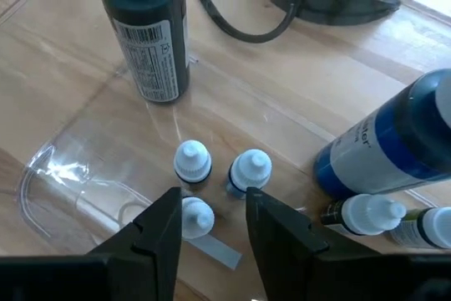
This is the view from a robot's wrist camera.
If we only count the gripper's forward direction, how far is the dark labelled bottle at column 149, row 50 from the fingertips? Reply in plain English. For the fingertips to be even with the dark labelled bottle at column 149, row 50, the arm must advance 3.6 cm.
Find how much the large blue bottle at column 387, row 150 is above or below the end effector axis, per the wrist camera. Reply in plain English. In the gripper frame, the vertical correction needed to align with the large blue bottle at column 387, row 150 is 2.1 cm up.
The dark labelled bottle at column 149, row 50 sideways from the fingers: how far? Reply in plain English. In the left-right direction, the dark labelled bottle at column 149, row 50 is displaced from the claw by 3.0 cm to the left.
Up or down in the image to point at the tiny white-capped food coloring bottle at column 197, row 216? Reply in plain English. To line up on the tiny white-capped food coloring bottle at column 197, row 216, the camera view shows the gripper should go down.
From this vantage point, how far off is the tiny white-capped food coloring bottle at column 197, row 216? Reply in plain English. From the viewpoint of this photo, the tiny white-capped food coloring bottle at column 197, row 216 is 12.0 cm away.
Must the end effector translate rightward to align with the large blue bottle at column 387, row 150? Yes or no? yes
